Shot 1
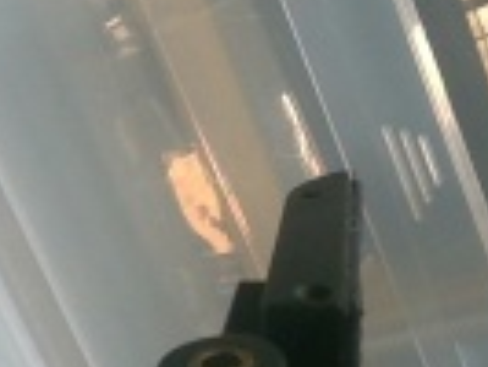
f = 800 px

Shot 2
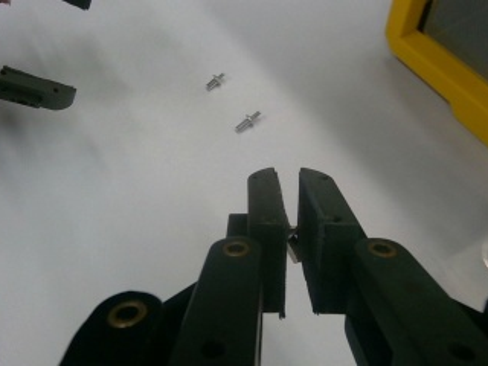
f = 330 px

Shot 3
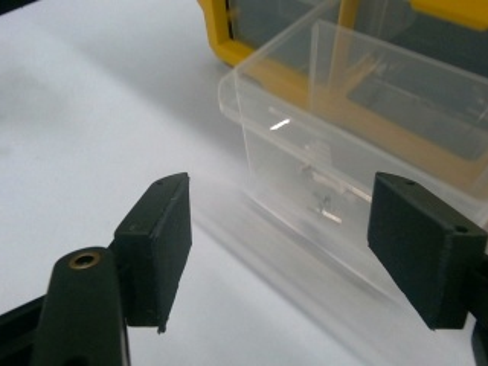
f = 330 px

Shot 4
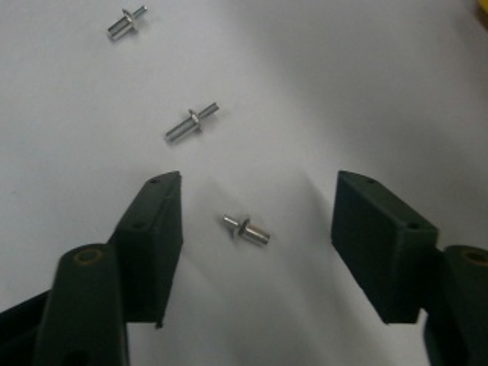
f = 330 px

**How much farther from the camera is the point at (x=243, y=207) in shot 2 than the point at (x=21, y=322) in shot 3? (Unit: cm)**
15.6

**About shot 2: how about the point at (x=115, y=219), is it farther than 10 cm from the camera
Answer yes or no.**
yes

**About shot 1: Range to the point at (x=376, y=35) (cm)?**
10.4

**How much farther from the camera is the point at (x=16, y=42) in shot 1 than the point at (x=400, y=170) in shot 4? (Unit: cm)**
5.2

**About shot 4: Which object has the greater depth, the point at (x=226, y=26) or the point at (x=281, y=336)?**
point at (x=226, y=26)

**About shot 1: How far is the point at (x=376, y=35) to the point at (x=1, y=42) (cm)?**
9.5

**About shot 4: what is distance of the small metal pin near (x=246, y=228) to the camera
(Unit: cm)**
11.0

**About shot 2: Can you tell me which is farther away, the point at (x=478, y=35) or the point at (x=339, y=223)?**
point at (x=478, y=35)

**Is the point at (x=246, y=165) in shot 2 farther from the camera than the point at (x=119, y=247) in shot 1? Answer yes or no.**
yes

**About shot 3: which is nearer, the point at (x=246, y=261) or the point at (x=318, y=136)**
point at (x=318, y=136)

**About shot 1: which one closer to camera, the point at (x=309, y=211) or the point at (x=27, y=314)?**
point at (x=309, y=211)

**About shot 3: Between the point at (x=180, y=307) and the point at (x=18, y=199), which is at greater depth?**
point at (x=18, y=199)

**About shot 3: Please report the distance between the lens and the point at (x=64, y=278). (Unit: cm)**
6.2

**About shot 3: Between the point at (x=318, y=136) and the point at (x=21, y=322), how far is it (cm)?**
11.5

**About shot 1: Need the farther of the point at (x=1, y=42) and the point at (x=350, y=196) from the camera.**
point at (x=1, y=42)

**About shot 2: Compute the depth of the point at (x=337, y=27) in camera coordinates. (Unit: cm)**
27.2

